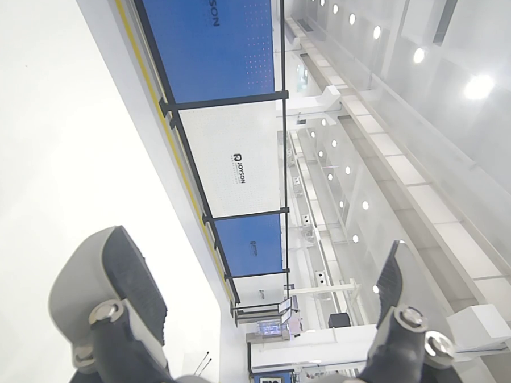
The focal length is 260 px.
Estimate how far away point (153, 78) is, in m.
1.81
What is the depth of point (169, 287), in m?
0.52
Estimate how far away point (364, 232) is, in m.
5.33
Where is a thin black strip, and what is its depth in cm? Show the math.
Pixel: (275, 95)
Opposite edges: (167, 108), (288, 94)
Span in pixels = sqrt((288 - 167)**2 + (108 - 94)**2) = 122 px
Actual span ~ 89.0 cm
Depth = focal length * actual span / span in pixels = 260 * 89.0 / 122 = 189.7 cm
